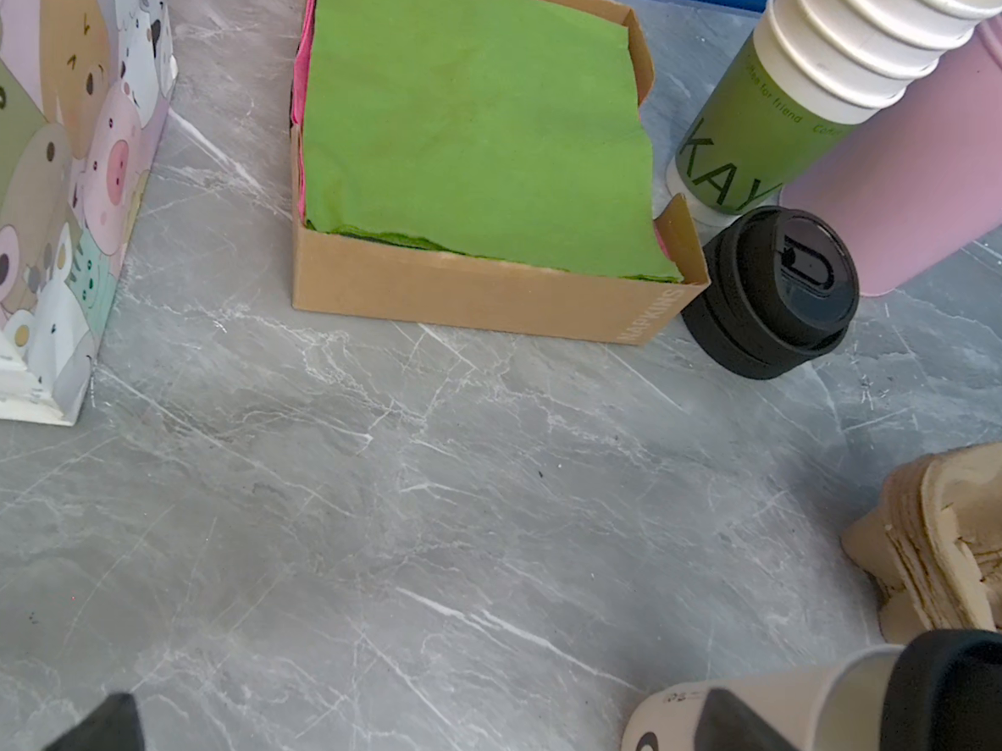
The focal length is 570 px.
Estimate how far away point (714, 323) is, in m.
0.338
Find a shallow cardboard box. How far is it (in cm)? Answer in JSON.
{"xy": [355, 276], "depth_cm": 26.5}
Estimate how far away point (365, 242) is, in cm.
24.6
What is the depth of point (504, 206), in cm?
29.1
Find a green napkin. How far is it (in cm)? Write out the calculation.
Position in the image: (473, 139)
Edges: (309, 82), (647, 138)
Apparent size = sqrt((647 - 309)^2 + (138 - 82)^2) = 343 px
Real size: about 19.4 cm
Distance from the camera = focal length * real size / apparent size = 570 * 19.4 / 343 = 32.2 cm
